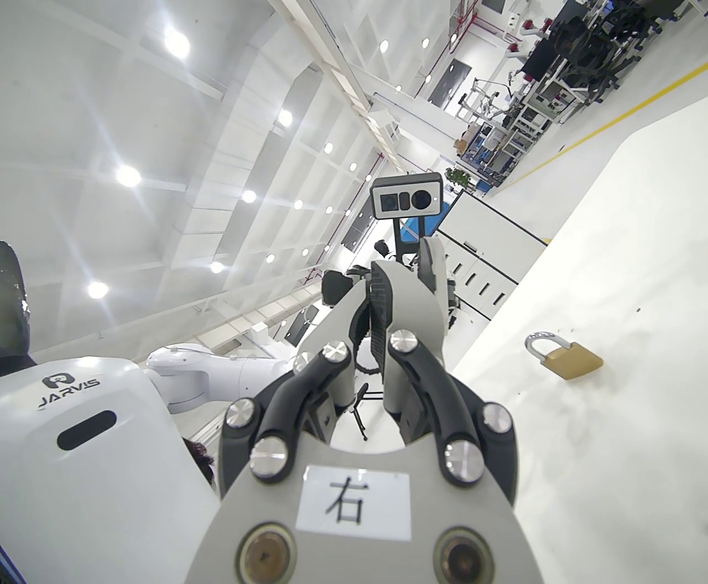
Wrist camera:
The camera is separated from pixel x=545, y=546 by 0.2m.
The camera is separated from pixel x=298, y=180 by 5.0m.
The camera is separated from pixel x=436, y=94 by 6.2m.
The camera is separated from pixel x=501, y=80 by 5.6m.
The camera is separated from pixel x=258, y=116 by 3.4m.
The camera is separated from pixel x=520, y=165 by 5.3m.
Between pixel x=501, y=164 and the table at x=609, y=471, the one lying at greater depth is pixel x=501, y=164.
